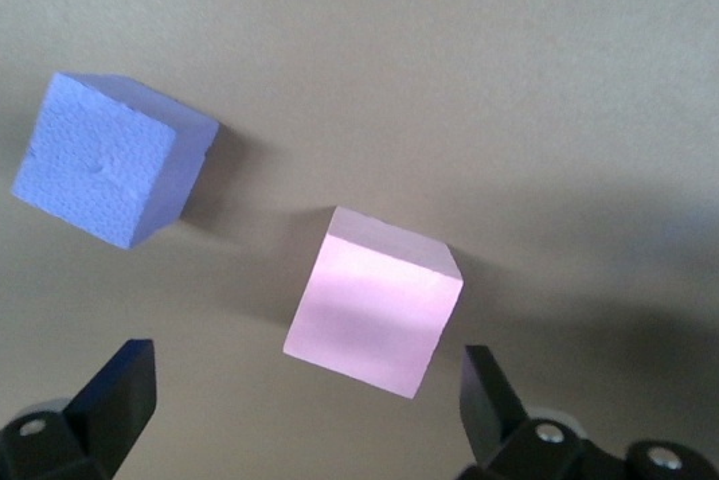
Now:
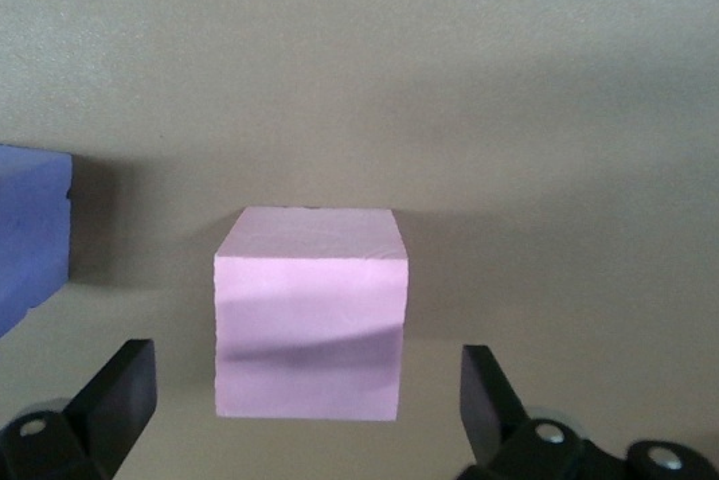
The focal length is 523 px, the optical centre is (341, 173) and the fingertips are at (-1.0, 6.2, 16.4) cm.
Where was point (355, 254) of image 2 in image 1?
[425, 266]
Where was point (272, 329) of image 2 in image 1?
[351, 300]
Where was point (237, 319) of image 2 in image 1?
[327, 284]
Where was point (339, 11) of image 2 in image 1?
[458, 83]
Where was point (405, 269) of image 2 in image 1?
[458, 288]
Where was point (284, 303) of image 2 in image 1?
[365, 283]
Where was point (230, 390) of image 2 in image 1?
[299, 335]
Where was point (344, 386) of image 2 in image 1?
[385, 359]
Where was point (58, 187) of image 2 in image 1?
[205, 144]
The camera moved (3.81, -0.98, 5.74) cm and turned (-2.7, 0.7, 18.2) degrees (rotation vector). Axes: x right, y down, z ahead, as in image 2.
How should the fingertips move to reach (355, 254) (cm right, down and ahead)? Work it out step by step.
In image 1: (425, 266)
Lens distortion: small
Corrected for the turn = (425, 266) rotated by (2.7, -0.7, -18.2) degrees = (439, 211)
Parallax in x = 439 - 355 = 84 px
Pixels from centre = 439 - 341 = 98 px
Depth = (focal length * move right - pixels from centre * move ahead) / parallax = (523 * 3.81 - 98 * 5.74) / 84 = (1992.63 - 562.52) / 84 = 1430.11 / 84 = 17.0 cm
Right of the camera = (x - centre x) * depth / focal length = (355 - 341) * 17.0 / 523 = 0.5 cm
Down from the camera = (y - centre y) * depth / focal length = (254 - 173) * 17.0 / 523 = 2.6 cm
Offset = (right, down, depth) - fingertips = (0.5, 2.6, 17.0) - (-1.0, 6.2, 16.4) = (1.5, -3.6, 0.6) cm
Between the fingers? no
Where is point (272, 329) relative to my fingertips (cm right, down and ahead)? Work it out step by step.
In image 1: (351, 300)
Lens distortion: small
Corrected for the turn = (351, 300) rotated by (2.7, -0.7, -18.2) degrees = (380, 266)
Parallax in x = 380 - 272 = 108 px
Pixels from centre = 380 - 341 = 39 px
Depth = (focal length * move right - pixels from centre * move ahead) / parallax = (523 * 3.81 - 39 * 5.74) / 108 = (1992.63 - 223.86) / 108 = 1768.77 / 108 = 16.4 cm
Right of the camera = (x - centre x) * depth / focal length = (272 - 341) * 16.4 / 523 = -2.2 cm
Down from the camera = (y - centre y) * depth / focal length = (329 - 173) * 16.4 / 523 = 4.9 cm
Offset = (right, down, depth) - fingertips = (-2.2, 4.9, 16.4) - (-1.0, 6.2, 16.4) = (-1.2, -1.3, 0.0) cm
Between the fingers? maybe
